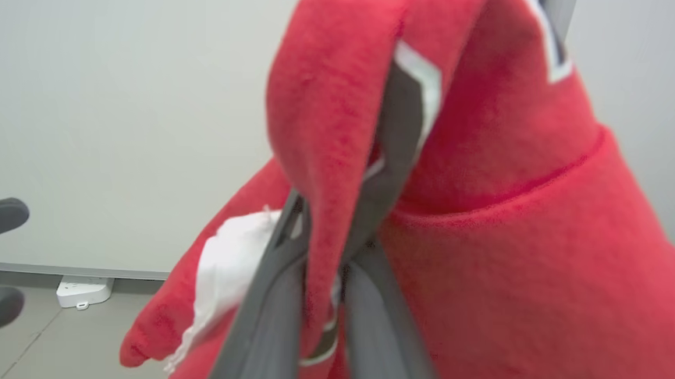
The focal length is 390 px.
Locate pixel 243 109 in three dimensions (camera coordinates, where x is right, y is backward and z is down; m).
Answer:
(-0.140, -0.553, -0.118)

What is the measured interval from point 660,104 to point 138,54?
746 millimetres

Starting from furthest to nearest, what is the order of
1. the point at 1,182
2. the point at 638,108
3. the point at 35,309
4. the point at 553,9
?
the point at 35,309
the point at 1,182
the point at 638,108
the point at 553,9

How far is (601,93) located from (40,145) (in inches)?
33.56

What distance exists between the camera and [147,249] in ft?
2.250

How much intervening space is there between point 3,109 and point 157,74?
0.861 ft

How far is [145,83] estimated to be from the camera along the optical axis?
1.746ft

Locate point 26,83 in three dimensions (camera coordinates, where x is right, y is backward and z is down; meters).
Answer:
(-0.460, -0.533, -0.156)

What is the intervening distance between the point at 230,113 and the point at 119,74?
16.5cm

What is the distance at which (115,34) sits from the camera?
0.499m

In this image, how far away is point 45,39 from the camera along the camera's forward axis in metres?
0.501

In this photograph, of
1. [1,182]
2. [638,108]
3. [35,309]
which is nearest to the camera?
[638,108]

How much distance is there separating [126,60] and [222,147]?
0.179 m

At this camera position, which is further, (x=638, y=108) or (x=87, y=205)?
(x=87, y=205)

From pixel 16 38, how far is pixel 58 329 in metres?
0.509

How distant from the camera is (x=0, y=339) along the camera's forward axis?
65.8cm

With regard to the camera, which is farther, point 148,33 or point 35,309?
point 35,309

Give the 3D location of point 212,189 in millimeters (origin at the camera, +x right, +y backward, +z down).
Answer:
(-206, -622, 0)

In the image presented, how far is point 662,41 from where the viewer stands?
1.625ft

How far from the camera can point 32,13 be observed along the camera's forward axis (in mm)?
484

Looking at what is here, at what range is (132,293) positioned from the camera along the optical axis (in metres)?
0.770

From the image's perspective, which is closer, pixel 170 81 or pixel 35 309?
pixel 170 81

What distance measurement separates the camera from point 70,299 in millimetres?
726
